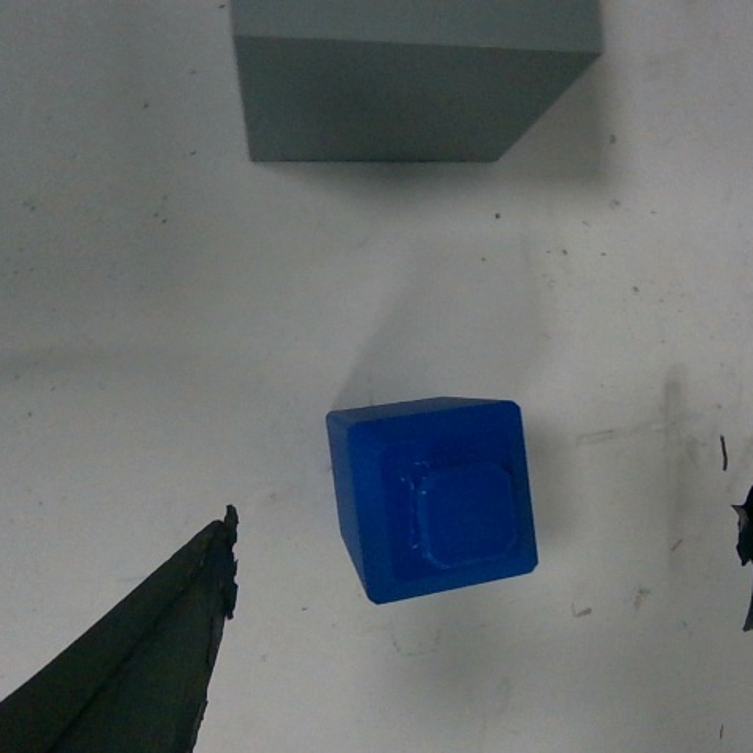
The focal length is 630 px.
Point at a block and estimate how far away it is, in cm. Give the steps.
Position in the image: (345, 79)
Opposite edges: (240, 80), (573, 80)
Span in pixels = 573 - 240 = 333 px
Physical span ≈ 8.9 cm
Depth = focal length · physical span / span in pixels = 630 · 8.9 / 333 = 16.8 cm
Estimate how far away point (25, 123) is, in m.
0.192
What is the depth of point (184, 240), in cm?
20.5
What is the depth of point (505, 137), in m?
0.209
